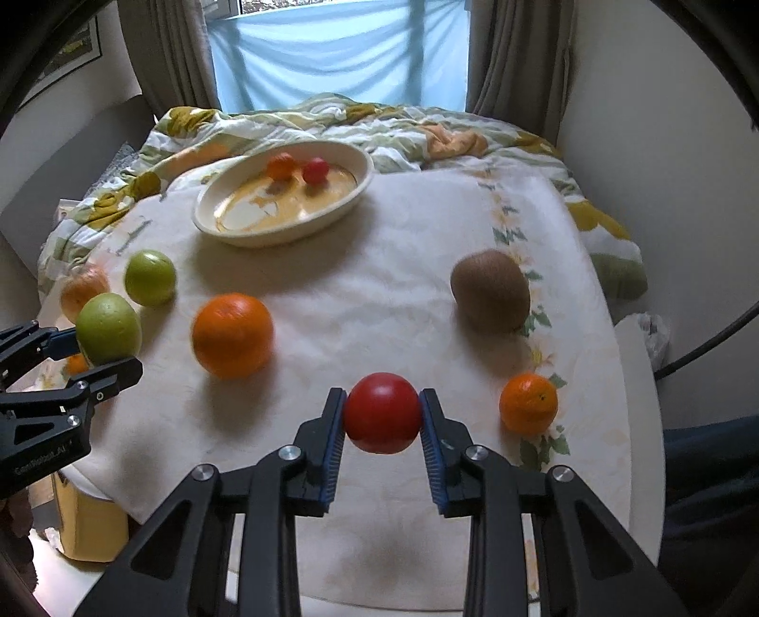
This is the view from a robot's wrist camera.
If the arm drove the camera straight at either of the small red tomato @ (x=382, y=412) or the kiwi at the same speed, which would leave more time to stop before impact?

the kiwi

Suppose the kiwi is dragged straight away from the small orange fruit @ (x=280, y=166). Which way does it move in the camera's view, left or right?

right

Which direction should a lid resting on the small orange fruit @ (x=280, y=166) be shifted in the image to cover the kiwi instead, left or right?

right

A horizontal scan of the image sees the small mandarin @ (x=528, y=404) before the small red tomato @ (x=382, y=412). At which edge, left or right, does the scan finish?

left

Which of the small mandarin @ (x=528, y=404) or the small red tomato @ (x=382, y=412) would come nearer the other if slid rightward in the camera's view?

the small red tomato

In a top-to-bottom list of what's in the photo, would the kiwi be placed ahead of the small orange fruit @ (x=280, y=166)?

no

